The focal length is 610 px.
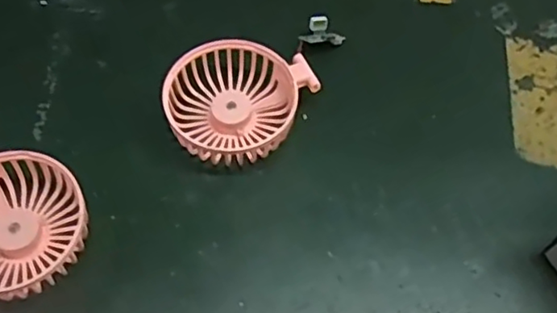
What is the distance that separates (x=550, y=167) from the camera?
0.428m

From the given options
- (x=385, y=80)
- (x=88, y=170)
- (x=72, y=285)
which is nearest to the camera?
(x=72, y=285)

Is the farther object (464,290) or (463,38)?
(463,38)

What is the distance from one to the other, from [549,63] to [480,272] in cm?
18.2

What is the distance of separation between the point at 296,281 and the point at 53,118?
0.682ft

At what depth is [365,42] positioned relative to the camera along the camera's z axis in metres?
0.473

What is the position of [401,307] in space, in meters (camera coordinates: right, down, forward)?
(0.075, 0.093, 0.377)

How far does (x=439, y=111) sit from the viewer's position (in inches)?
17.59

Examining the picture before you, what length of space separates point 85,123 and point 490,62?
0.305m

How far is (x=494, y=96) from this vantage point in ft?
1.489

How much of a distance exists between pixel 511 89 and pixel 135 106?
27.8 cm

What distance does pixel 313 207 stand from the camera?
15.99 inches

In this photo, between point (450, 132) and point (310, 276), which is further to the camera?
point (450, 132)

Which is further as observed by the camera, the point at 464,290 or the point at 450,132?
the point at 450,132

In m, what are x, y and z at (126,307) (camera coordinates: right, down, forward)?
(-0.092, 0.091, 0.370)

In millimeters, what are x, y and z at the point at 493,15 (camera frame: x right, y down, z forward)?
(172, -112, 492)

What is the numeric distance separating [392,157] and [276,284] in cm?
12.1

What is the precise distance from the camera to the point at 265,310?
374 mm

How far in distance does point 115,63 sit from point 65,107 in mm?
51

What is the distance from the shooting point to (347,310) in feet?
1.233

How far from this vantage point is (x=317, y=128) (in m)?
0.433

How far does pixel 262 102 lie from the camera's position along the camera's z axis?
43.2cm

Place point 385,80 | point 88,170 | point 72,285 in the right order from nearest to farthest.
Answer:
1. point 72,285
2. point 88,170
3. point 385,80
